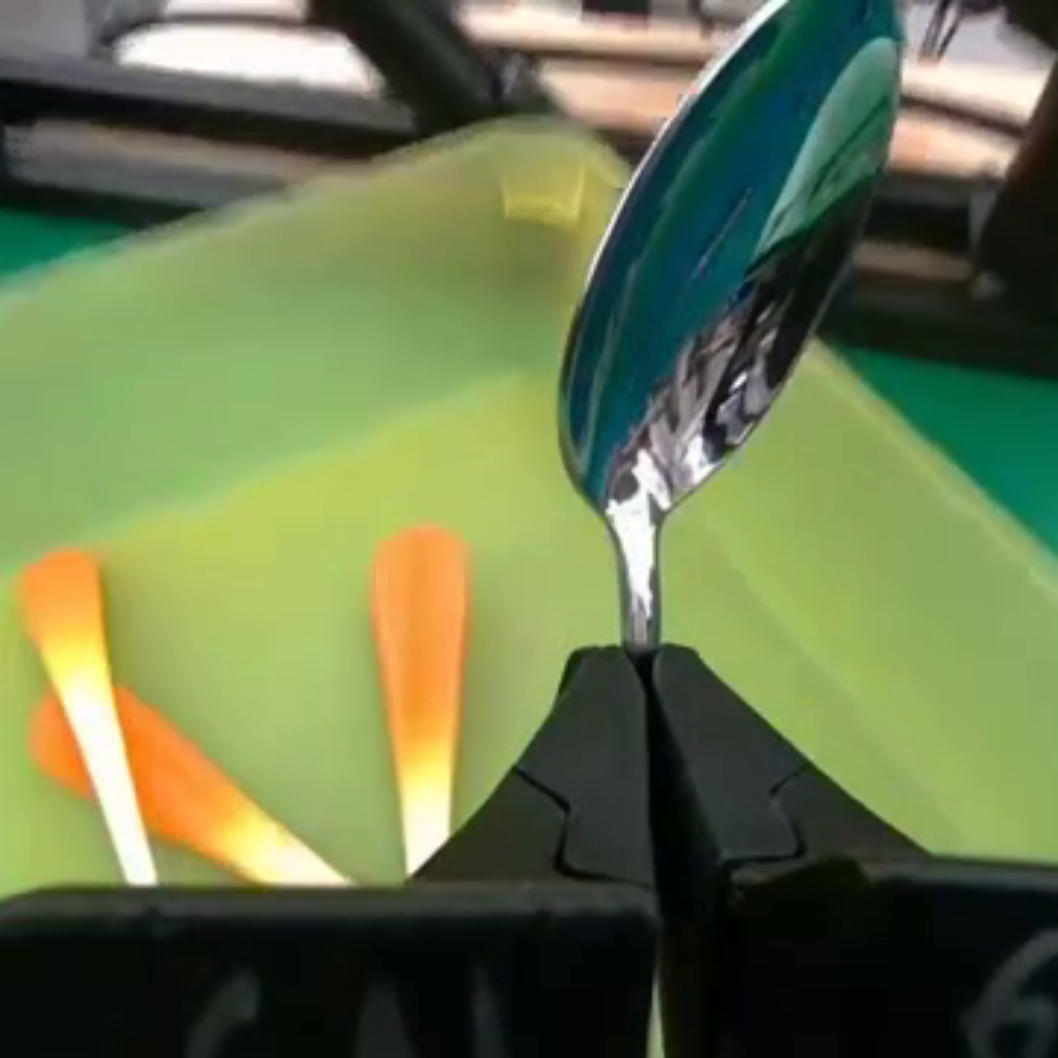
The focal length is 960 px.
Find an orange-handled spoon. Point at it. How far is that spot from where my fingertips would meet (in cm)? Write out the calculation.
Where the fingertips would meet: at (611, 695), depth ≈ 10.9 cm
Orange-handled spoon: at (424, 553), depth ≈ 22.4 cm
Ahead = object depth − fingertip depth = 22.4 − 10.9 = 11.5 cm
Right of the fingertips ≈ -3.2 cm
Down from the fingertips ≈ -1.3 cm
Straight-line distance = √(ahead² + right² + down²) = √(11.5² + (-3.2)² + (-1.3)²) = 12.0 cm
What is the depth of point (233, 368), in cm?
23.1
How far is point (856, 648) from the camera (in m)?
0.200
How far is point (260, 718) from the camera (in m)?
0.207
